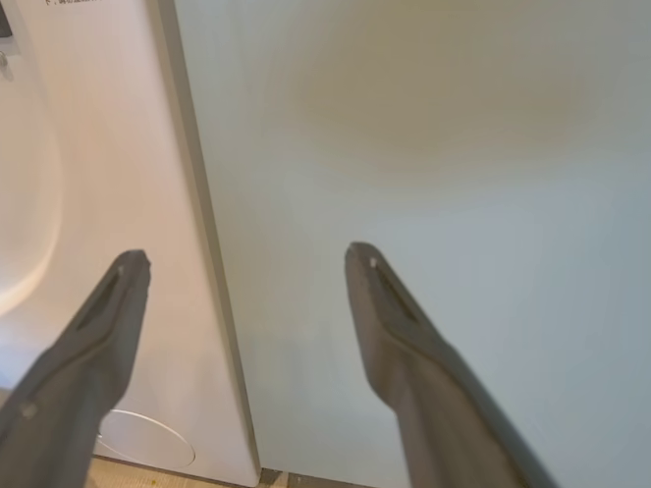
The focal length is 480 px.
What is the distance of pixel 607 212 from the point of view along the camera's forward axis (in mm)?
245

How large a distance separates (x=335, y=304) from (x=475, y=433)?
233 mm

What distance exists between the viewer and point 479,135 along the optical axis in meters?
0.222

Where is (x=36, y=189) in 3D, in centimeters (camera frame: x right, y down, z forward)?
(-18.4, -3.4, 28.3)

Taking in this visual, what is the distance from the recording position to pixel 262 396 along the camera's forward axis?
0.380 metres

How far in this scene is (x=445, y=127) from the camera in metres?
0.221

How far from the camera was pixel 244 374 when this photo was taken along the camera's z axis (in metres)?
0.385

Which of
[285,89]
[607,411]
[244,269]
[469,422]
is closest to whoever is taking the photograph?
[469,422]

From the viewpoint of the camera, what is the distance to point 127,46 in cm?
20.2

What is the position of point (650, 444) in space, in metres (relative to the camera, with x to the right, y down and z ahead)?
(0.218, 0.135, 0.366)

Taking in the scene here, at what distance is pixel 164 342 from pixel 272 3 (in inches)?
9.99

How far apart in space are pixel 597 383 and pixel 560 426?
53mm

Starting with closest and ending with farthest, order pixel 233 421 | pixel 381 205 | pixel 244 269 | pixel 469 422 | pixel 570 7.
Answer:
pixel 469 422 → pixel 570 7 → pixel 381 205 → pixel 244 269 → pixel 233 421

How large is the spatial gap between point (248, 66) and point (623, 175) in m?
0.173

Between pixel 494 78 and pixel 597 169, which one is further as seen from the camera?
pixel 597 169

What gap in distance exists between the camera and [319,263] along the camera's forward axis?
0.282 meters

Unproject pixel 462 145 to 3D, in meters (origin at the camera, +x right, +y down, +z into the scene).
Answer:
(0.061, -0.045, 0.226)

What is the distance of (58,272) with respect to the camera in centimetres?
31.0

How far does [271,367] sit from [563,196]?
8.58 inches

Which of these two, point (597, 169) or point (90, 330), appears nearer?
point (90, 330)

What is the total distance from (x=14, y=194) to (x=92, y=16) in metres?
0.160

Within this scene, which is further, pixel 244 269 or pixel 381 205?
pixel 244 269

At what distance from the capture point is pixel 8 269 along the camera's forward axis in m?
0.340
